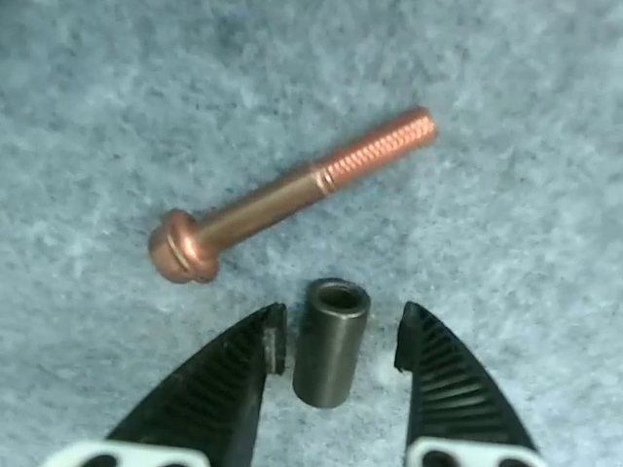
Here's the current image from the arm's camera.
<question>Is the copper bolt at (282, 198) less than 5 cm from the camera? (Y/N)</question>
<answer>N</answer>
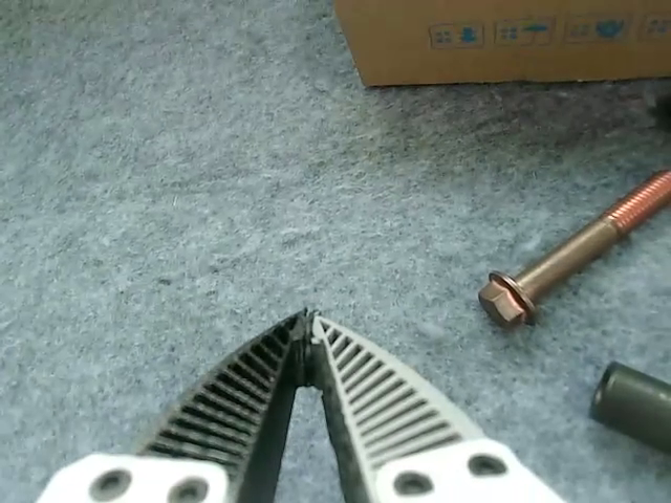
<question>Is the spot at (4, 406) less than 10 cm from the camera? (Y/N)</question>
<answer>N</answer>
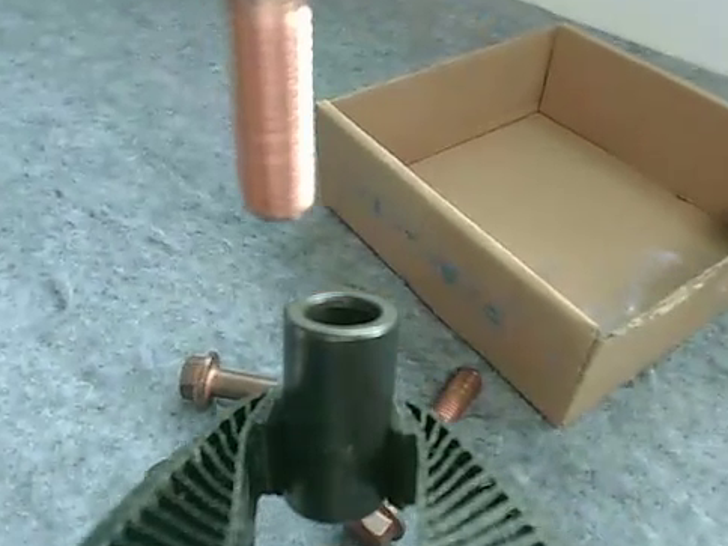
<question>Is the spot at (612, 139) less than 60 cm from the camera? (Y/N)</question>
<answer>Y</answer>
